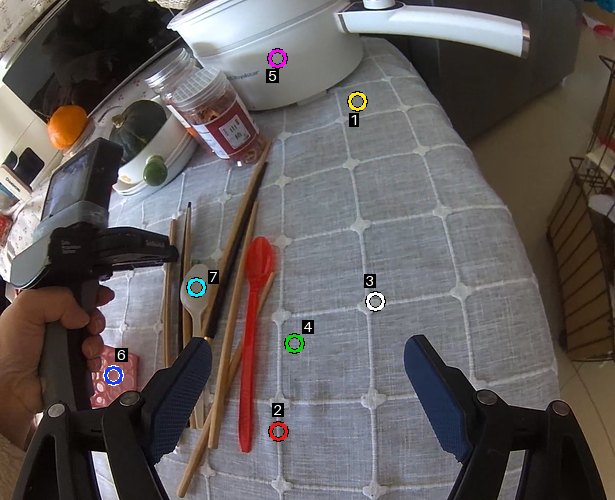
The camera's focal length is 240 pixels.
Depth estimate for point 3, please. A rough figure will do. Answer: 8 inches.
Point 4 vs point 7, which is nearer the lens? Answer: Point 4.
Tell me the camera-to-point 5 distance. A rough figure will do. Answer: 10 inches.
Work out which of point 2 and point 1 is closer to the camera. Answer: Point 2.
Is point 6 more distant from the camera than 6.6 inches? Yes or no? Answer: Yes.
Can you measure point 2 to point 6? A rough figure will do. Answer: 7 inches.
